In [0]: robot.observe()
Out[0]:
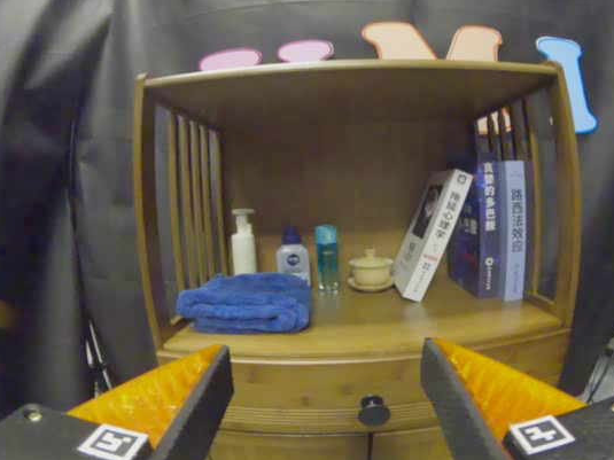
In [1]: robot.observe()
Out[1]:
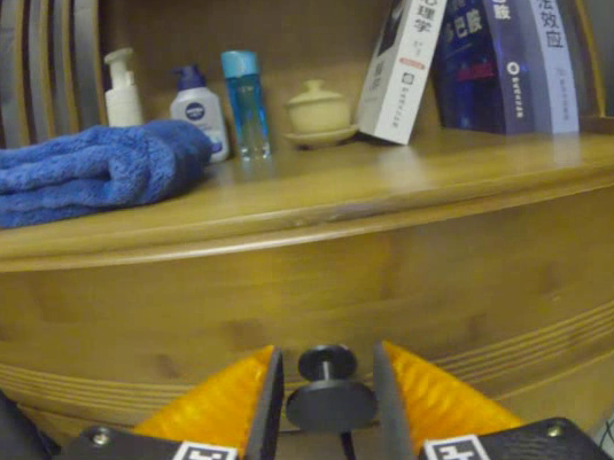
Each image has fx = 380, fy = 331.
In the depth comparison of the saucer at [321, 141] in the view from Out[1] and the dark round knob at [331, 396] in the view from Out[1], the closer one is the dark round knob.
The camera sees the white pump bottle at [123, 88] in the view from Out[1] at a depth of 39.2 cm.
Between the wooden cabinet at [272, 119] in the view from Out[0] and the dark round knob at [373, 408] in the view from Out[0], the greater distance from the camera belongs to the wooden cabinet.
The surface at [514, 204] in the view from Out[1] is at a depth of 14.6 cm.
